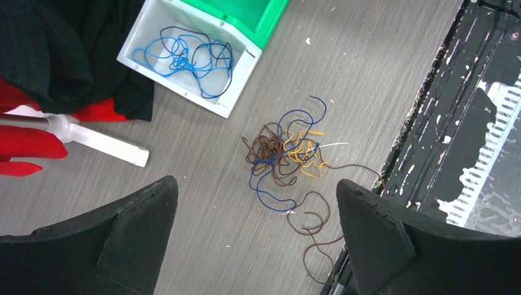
To reach the white plastic bin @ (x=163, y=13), the hand has to go left.
The approach depth from the fingertips to the white plastic bin is about 35.0 centimetres.
